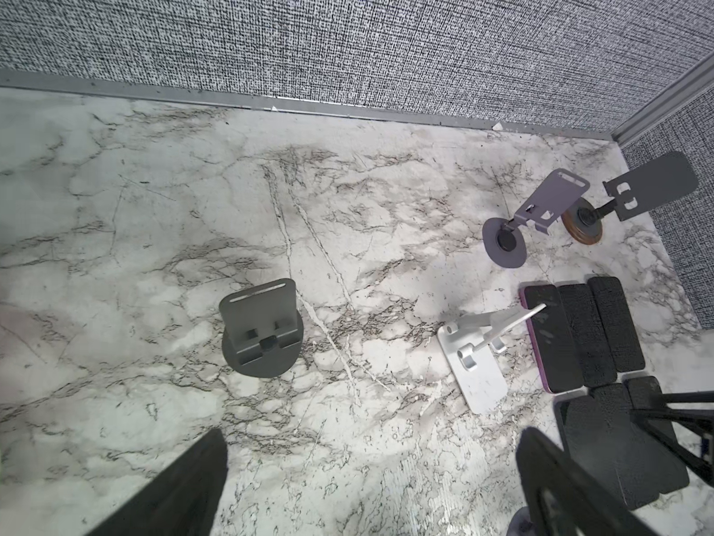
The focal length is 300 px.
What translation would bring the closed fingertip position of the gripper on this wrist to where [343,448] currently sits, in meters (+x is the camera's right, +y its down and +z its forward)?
(-0.018, 0.128, 0.226)

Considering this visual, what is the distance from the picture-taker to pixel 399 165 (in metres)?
0.465

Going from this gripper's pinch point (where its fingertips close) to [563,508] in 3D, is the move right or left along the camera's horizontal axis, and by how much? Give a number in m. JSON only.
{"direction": "right", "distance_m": 0.045}

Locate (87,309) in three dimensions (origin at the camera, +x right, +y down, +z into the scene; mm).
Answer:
(-260, 38, 302)

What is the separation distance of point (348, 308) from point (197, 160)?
252mm

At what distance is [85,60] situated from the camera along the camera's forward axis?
383 millimetres

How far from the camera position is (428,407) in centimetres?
35.5

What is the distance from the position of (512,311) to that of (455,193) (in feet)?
0.742

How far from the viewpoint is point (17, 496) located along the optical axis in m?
0.249

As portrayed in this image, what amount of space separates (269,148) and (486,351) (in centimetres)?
38.7

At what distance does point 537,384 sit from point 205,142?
0.538 m

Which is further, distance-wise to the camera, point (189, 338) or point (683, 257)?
point (683, 257)

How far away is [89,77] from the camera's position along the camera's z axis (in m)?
0.395

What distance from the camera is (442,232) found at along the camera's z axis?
44.6 centimetres

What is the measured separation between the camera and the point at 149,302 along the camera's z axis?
317 mm

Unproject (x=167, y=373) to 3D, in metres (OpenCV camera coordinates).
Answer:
(-0.185, 0.097, 0.301)

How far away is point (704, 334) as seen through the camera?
0.538 meters

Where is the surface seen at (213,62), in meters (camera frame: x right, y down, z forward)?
(-0.189, -0.254, 0.413)

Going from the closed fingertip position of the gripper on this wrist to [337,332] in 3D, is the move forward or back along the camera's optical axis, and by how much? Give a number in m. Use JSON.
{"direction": "forward", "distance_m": 0.264}

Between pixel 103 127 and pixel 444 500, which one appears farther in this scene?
pixel 103 127

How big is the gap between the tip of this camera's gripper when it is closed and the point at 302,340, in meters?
0.260

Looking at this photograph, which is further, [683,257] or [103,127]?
[683,257]

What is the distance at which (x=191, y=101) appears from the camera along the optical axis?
41.1 cm

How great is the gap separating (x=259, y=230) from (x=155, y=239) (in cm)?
10.7

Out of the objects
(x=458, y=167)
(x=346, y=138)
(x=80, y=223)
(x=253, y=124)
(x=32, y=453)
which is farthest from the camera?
(x=458, y=167)

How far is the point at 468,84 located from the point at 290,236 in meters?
0.401

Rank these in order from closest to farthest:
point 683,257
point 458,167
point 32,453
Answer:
point 32,453
point 458,167
point 683,257
